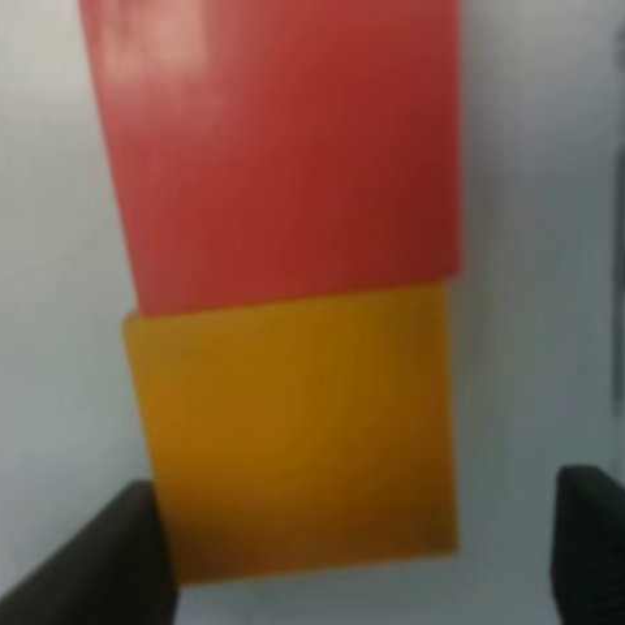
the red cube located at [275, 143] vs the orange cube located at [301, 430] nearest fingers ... orange cube
